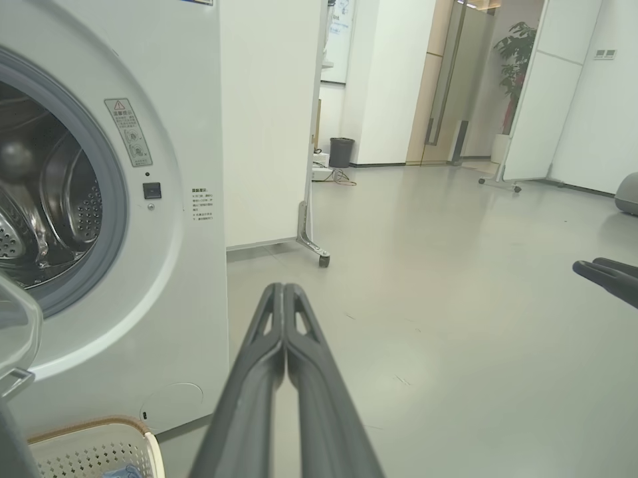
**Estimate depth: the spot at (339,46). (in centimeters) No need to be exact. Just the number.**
319

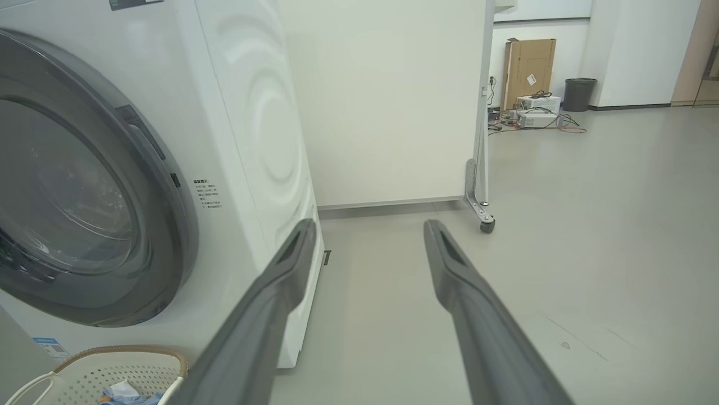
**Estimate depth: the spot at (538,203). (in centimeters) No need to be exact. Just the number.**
114

